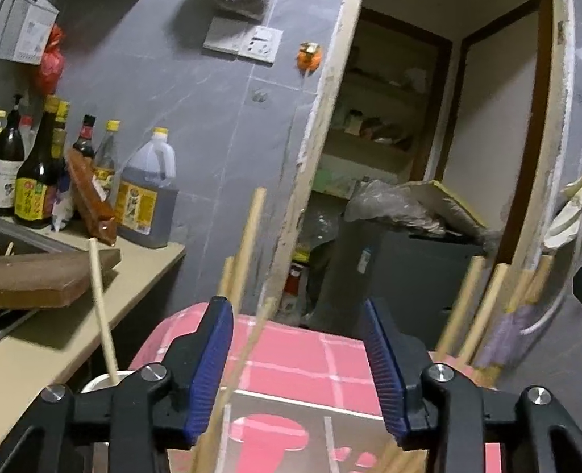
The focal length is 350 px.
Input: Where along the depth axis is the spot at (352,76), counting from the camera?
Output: 1.98 meters
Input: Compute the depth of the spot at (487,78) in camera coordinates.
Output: 1.49 meters
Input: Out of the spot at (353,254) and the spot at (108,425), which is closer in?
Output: The spot at (108,425)
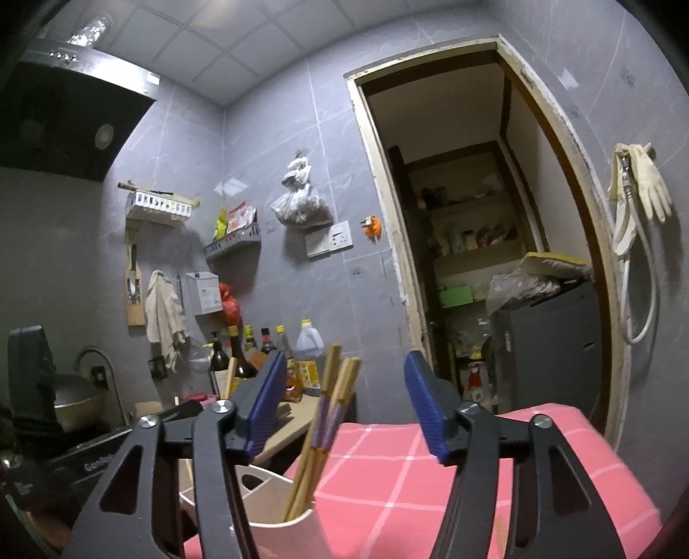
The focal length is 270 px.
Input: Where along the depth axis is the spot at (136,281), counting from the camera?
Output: 0.71 meters
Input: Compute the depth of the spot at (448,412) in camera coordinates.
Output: 0.08 meters
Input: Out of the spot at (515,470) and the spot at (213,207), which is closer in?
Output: The spot at (515,470)
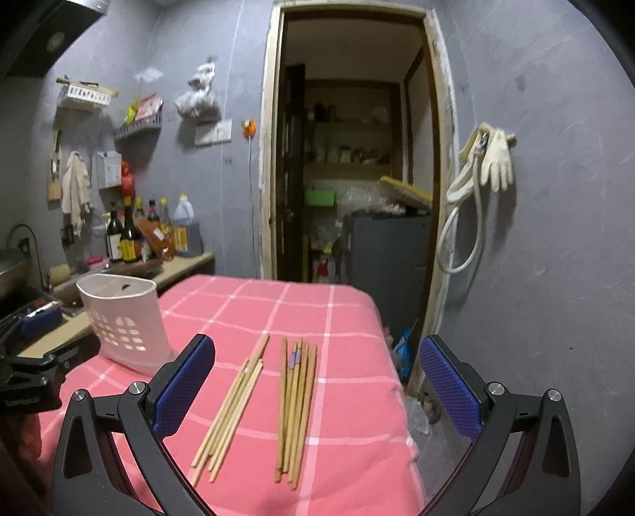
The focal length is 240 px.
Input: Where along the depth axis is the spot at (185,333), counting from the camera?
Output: 0.37 meters
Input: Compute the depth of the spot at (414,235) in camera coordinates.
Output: 1.25 meters
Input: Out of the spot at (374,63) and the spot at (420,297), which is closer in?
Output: The spot at (420,297)
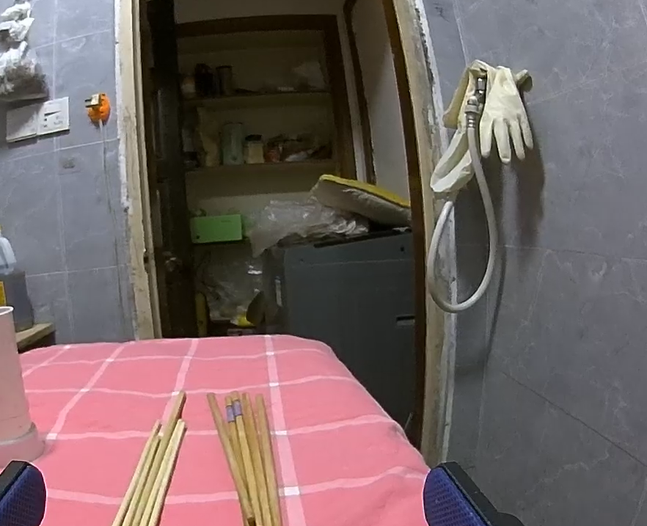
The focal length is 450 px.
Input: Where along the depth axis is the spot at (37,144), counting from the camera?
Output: 0.90 meters
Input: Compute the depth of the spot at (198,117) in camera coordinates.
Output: 2.22 meters
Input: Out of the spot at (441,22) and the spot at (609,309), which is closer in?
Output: The spot at (609,309)
